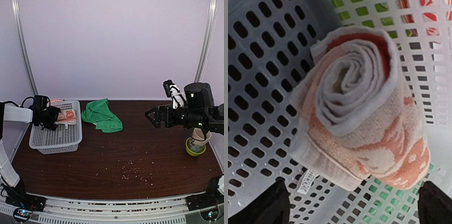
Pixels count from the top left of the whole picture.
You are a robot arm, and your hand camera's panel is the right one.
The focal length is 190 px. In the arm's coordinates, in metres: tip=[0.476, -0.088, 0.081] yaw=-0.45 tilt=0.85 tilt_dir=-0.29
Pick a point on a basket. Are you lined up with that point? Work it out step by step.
Basket: at (236, 67)
Spot straight below the gripper: (322, 171)
Error right in the image: about -0.031 m
Error up in the image: about 0.066 m
Image right, in the arm's axes = (cos(yaw), sin(yaw)) = (cos(-0.45), sin(-0.45)) = (0.900, -0.435)
Image up, in the arm's axes = (-sin(yaw), cos(yaw)) = (0.435, 0.900)
Move = error right * image right + error up * image up = -0.031 * (0.900, -0.435) + 0.066 * (0.435, 0.900) = (0.001, 0.073) m
Target = tip + move = (0.476, -0.088) + (0.001, 0.073) = (0.477, -0.015) m
Length of the move = sqrt(0.001^2 + 0.073^2) = 0.073 m
Lined up (within 0.02 m)? 0.073 >= 0.02, so no
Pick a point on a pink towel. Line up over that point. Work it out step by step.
Pink towel: at (359, 117)
Spot straight below the gripper: (322, 171)
Error right in the image: about 0.008 m
Error up in the image: about 0.041 m
Image right, in the arm's axes = (cos(yaw), sin(yaw)) = (cos(-0.45), sin(-0.45)) = (0.900, -0.435)
Image up, in the arm's axes = (-sin(yaw), cos(yaw)) = (0.435, 0.900)
Move = error right * image right + error up * image up = 0.008 * (0.900, -0.435) + 0.041 * (0.435, 0.900) = (0.025, 0.033) m
Target = tip + move = (0.476, -0.088) + (0.025, 0.033) = (0.501, -0.055) m
Length of the move = sqrt(0.025^2 + 0.033^2) = 0.041 m
Lined up before moving (within 0.02 m)? 0.041 >= 0.02, so no
